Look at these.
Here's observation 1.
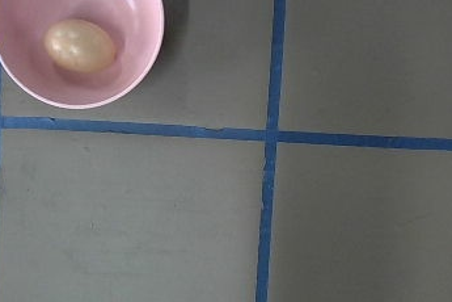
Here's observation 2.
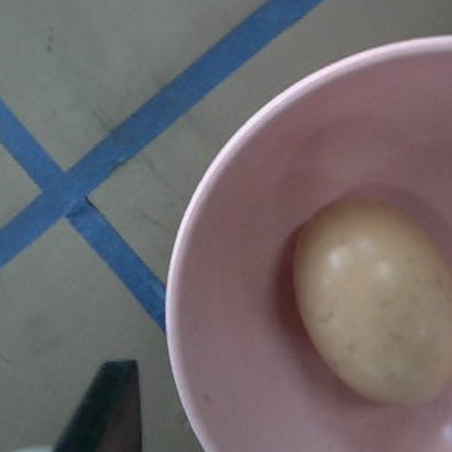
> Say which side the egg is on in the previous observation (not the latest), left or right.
left
